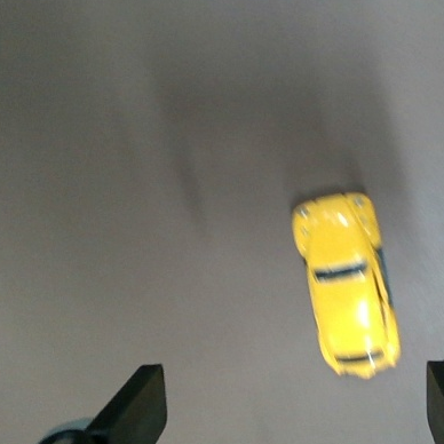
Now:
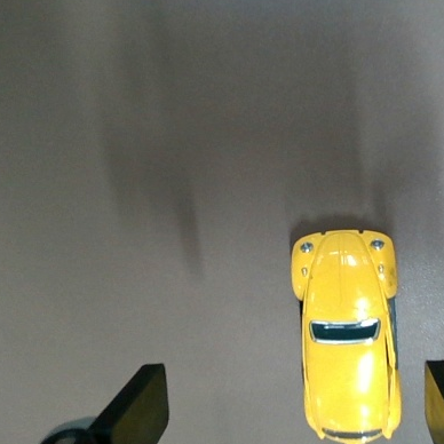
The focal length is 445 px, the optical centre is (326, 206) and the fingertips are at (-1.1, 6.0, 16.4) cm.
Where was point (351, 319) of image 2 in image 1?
[345, 261]
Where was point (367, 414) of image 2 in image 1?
[370, 338]
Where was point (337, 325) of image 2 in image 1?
[335, 269]
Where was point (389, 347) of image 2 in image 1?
[379, 282]
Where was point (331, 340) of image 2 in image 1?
[332, 281]
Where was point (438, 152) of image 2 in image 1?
[397, 126]
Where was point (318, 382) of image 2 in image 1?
[327, 317]
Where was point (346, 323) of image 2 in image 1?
[342, 266]
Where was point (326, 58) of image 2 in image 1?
[298, 65]
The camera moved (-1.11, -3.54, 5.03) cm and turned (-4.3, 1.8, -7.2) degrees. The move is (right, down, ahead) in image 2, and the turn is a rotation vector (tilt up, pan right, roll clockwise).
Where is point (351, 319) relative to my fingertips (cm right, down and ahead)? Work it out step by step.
In image 1: (345, 261)
Lens distortion: small
With the camera's turn undone = (345, 261) rotated by (4.3, -1.8, 7.2) degrees = (326, 228)
Shift in y = 228 - 319 = -91 px
Pixels from centre = 228 - 206 = 22 px
Depth = (focal length * move down - pixels from centre * move ahead) / shift = (445 * (-3.54) - 22 * 5.03) / (-91) = (-1575.3 - 110.66) / (-91) = -1685.96 / (-91) = 18.5 cm
Right of the camera = (x - centre x) * depth / focal length = (351 - 326) * 18.5 / 445 = 1.0 cm
Down from the camera = (y - centre y) * depth / focal length = (319 - 206) * 18.5 / 445 = 4.7 cm
From the fingertips = (right, down, depth) - fingertips = (1.0, 4.7, 18.5) - (-1.1, 6.0, 16.4) = (2.1, -1.3, 2.1) cm
Would the fingertips close on that exact spot? no
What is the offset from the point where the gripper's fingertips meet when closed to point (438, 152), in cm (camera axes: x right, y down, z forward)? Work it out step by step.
In image 1: (397, 126)
Lens distortion: small
With the camera's turn undone = (397, 126) rotated by (4.3, -1.8, 7.2) degrees = (395, 100)
Shift in y = 100 - 152 = -52 px
Pixels from centre = 100 - 206 = -106 px
Depth = (focal length * move down - pixels from centre * move ahead) / shift = (445 * (-3.54) - (-106) * 5.03) / (-52) = (-1575.3 - (-533.18)) / (-52) = -1042.12 / (-52) = 20.0 cm
Right of the camera = (x - centre x) * depth / focal length = (438 - 326) * 20.0 / 445 = 5.0 cm
Down from the camera = (y - centre y) * depth / focal length = (152 - 206) * 20.0 / 445 = -2.4 cm
From the fingertips = (right, down, depth) - fingertips = (5.0, -2.4, 20.0) - (-1.1, 6.0, 16.4) = (6.1, -8.4, 3.6) cm
Would the fingertips close on that exact spot? no
